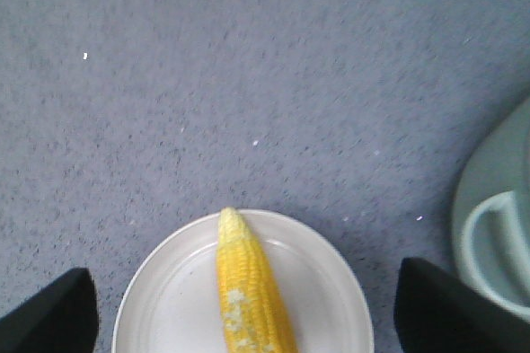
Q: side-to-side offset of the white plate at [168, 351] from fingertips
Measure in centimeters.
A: 5.6 centimetres left
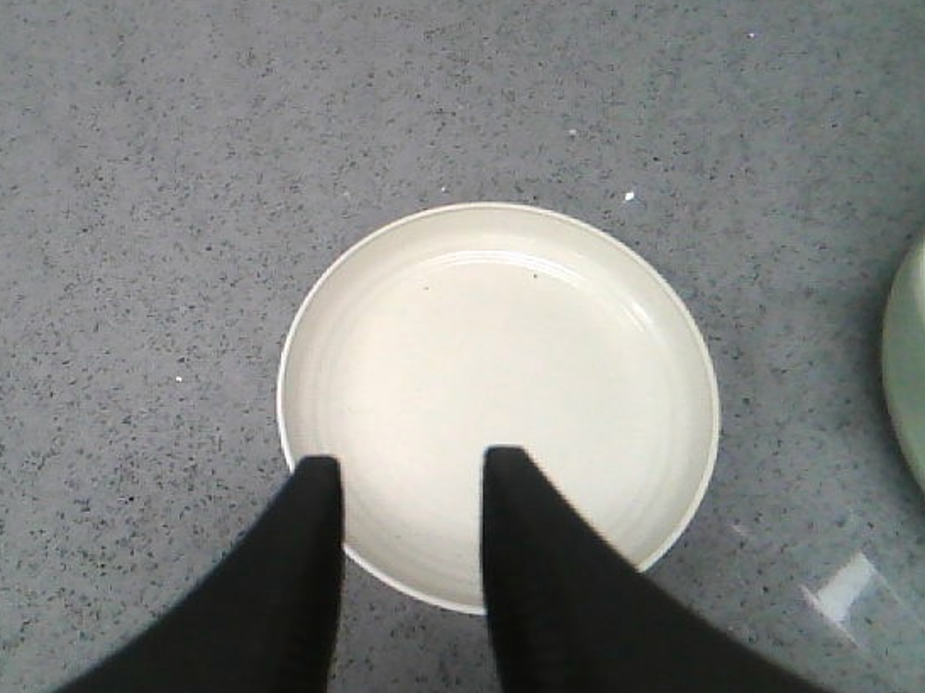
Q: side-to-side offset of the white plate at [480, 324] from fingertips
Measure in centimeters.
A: 3.9 centimetres right
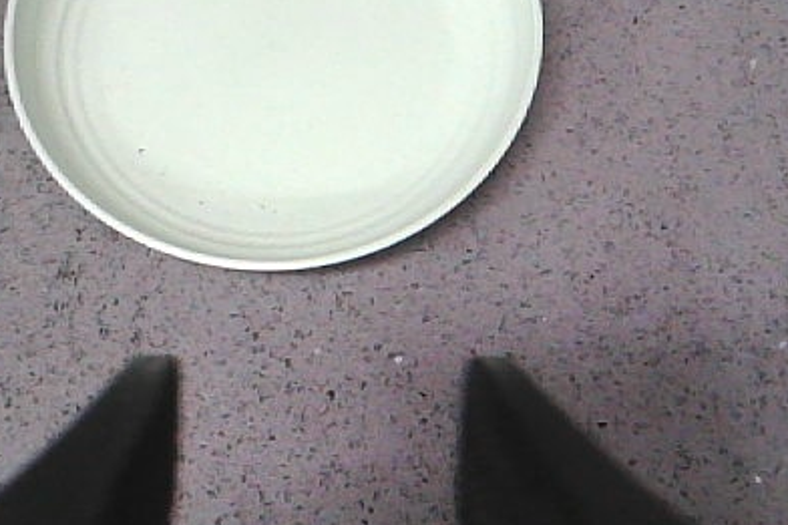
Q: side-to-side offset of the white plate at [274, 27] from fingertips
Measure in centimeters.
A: 1.8 centimetres left
